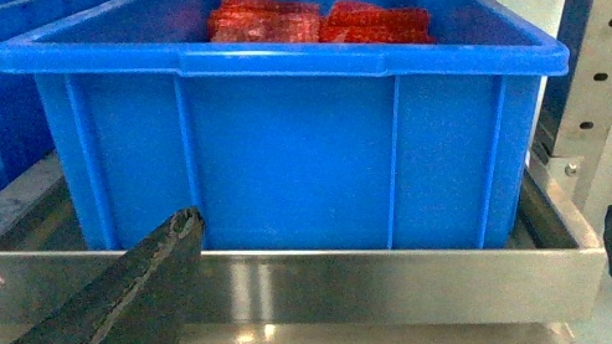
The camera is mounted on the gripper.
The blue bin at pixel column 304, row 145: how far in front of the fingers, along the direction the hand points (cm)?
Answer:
19.6 centimeters
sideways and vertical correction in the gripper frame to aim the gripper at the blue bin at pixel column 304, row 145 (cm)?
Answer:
4.6 centimeters to the left, 11.0 centimeters down
